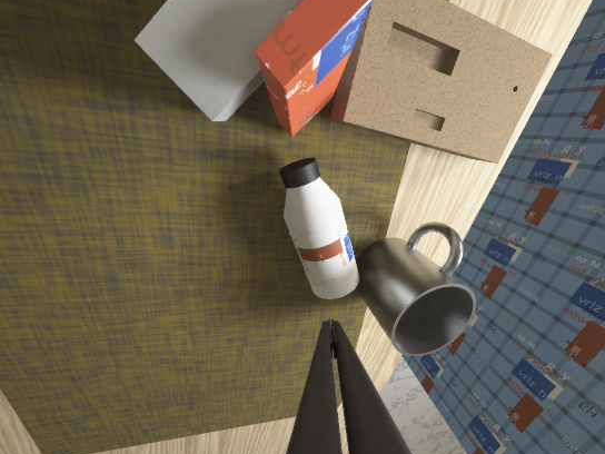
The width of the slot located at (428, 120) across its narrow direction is 1 centimeter.
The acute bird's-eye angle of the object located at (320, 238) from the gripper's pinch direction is 74 deg.
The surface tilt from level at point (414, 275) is 90 deg.
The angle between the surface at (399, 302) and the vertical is 1 deg.
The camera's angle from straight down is 25 deg.
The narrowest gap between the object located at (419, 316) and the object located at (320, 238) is 1 centimeter.
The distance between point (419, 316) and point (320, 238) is 15 centimeters.
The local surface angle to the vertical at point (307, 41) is 74 deg.
